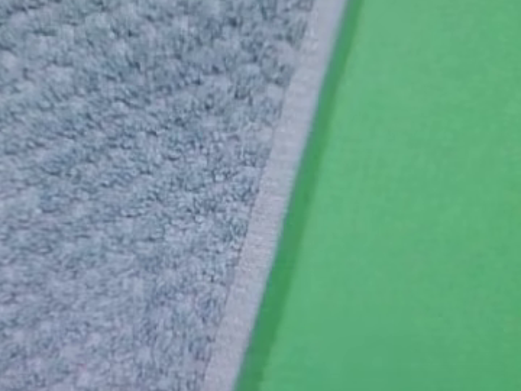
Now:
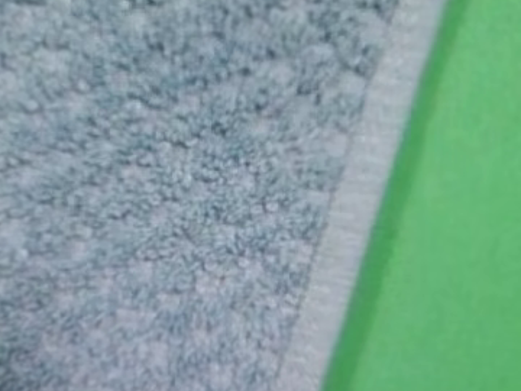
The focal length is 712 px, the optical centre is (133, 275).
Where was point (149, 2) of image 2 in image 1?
[129, 34]
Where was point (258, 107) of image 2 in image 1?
[207, 107]
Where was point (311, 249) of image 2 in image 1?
[248, 209]
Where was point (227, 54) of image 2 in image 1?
[185, 70]
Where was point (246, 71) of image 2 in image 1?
[198, 82]
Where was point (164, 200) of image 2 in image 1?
[141, 173]
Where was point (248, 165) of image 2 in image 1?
[201, 148]
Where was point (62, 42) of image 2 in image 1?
[68, 61]
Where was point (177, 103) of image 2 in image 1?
[149, 104]
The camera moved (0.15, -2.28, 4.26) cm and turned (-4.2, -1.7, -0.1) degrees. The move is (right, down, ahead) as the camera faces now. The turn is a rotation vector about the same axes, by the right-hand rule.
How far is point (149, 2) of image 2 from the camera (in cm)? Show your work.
Same point in image 1: (129, 34)
Lens distortion: small
With the camera's turn undone = (129, 34) rotated by (4.2, 1.7, 0.1) degrees = (151, -26)
Disparity in y = -26 - 2 = -28 px
Pixels from centre = -26 - 275 = -301 px
Depth = (focal length × move down - pixels from centre × move ahead) / disparity = (712 × (-2.28) - (-301) × 4.26) / (-28) = (-1623.36 - (-1282.26)) / (-28) = -341.1 / (-28) = 12.2 cm
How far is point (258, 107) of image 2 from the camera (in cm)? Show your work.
Same point in image 1: (207, 107)
Lens distortion: small
With the camera's turn undone = (207, 107) rotated by (4.2, 1.7, 0.1) degrees = (231, 50)
Disparity in y = 50 - 107 = -57 px
Pixels from centre = 50 - 275 = -225 px
Depth = (focal length × move down - pixels from centre × move ahead) / disparity = (712 × (-2.28) - (-225) × 4.26) / (-57) = (-1623.36 - (-958.5)) / (-57) = -664.86 / (-57) = 11.7 cm
